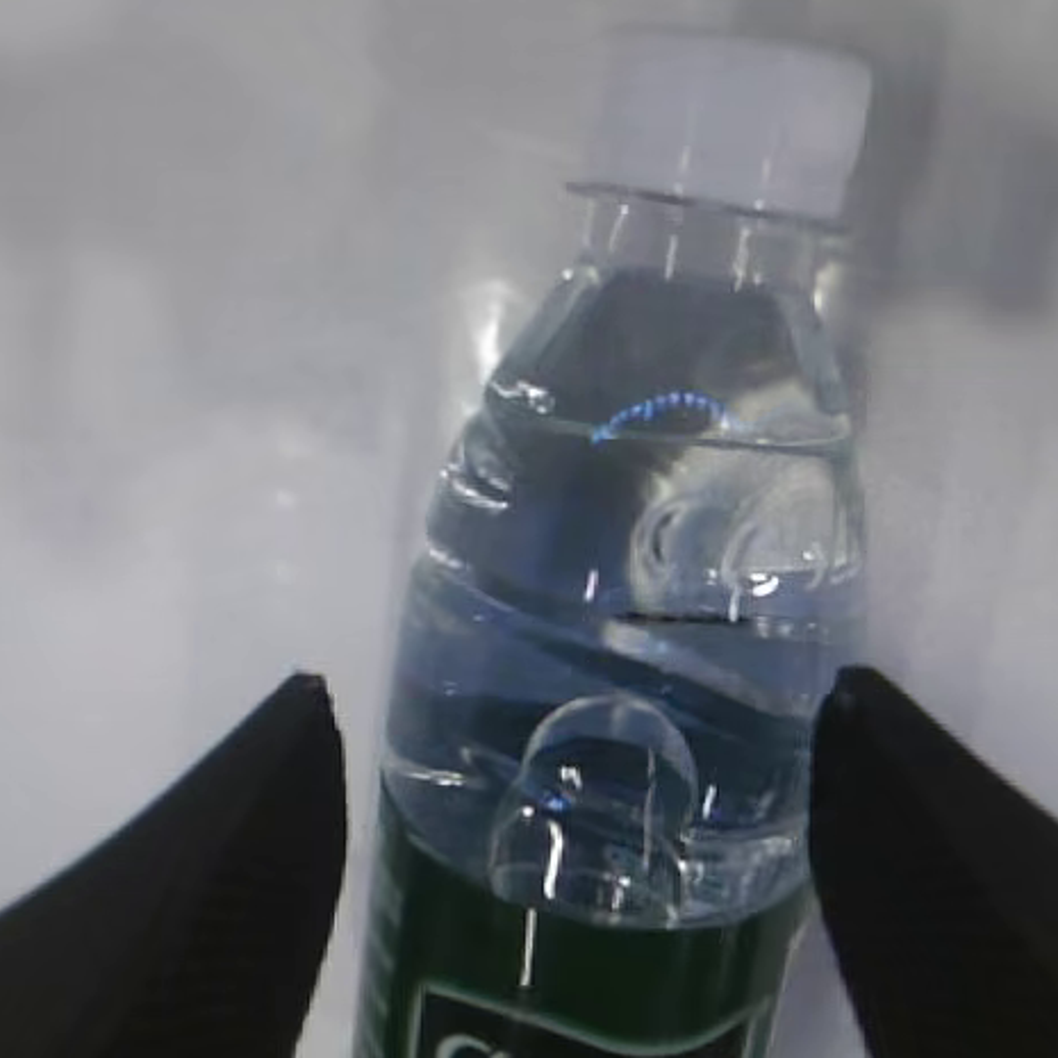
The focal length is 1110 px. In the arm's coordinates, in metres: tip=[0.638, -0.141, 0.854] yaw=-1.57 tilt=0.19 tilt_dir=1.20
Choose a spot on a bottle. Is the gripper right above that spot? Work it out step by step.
Bottle: at (633, 581)
Spot straight below the gripper: (568, 700)
Gap right in the picture ≈ 0.006 m
Gap up in the picture ≈ 0.011 m
Picture right, in the arm's axes = (cos(yaw), sin(yaw)) = (cos(-1.57), sin(-1.57)) = (0.001, -1.000)
Picture up, in the arm's axes = (-sin(yaw), cos(yaw)) = (1.000, 0.001)
Move = gap right × picture right + gap up × picture up = 0.006 × (0.001, -1.000) + 0.011 × (1.000, 0.001) = (0.011, -0.006) m
New position = tip + move = (0.638, -0.141) + (0.011, -0.006) = (0.649, -0.147) m
Distance to move = √(0.011² + (-0.006)²) = 0.013 m
Lined up (within 0.02 m)? 0.013 < 0.02, so yes
